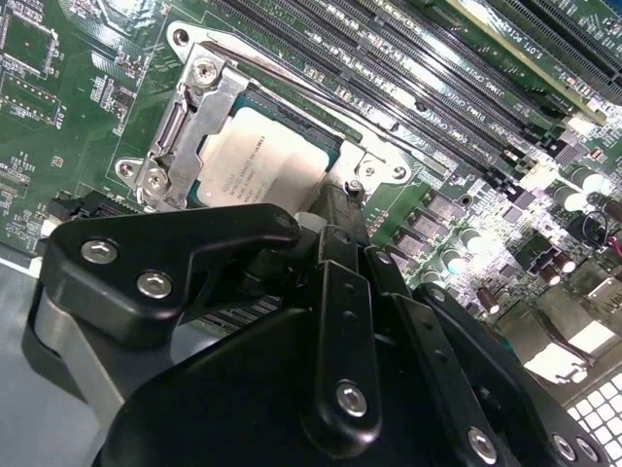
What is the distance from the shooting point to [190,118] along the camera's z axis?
0.461ft

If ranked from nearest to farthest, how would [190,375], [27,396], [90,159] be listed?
1. [190,375]
2. [90,159]
3. [27,396]

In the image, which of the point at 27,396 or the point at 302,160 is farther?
the point at 27,396

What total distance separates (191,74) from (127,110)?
3.1cm

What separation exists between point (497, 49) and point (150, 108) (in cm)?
12.8

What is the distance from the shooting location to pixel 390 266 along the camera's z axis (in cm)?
12.3

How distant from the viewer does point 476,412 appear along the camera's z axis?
0.073 meters

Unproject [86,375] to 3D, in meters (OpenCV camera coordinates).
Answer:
(-0.039, 0.025, 0.066)

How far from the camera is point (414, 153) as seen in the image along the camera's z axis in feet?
0.502

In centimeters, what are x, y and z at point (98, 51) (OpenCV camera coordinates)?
(-7.5, -6.4, 13.6)

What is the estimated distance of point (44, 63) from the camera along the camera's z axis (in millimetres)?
137

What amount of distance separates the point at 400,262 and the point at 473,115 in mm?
67

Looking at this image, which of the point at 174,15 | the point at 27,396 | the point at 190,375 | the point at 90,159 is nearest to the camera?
the point at 190,375

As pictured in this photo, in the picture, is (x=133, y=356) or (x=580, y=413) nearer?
(x=133, y=356)

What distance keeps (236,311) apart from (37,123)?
0.113 m

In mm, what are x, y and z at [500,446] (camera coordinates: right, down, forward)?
(34, 38, 68)

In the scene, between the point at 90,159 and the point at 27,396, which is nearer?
the point at 90,159

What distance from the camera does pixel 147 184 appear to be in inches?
6.09

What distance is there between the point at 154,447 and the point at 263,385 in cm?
2.0

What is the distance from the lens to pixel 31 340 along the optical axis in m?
0.076

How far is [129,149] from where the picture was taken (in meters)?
0.152

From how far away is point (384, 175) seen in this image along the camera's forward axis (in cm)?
15.5

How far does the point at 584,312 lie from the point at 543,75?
0.101 meters
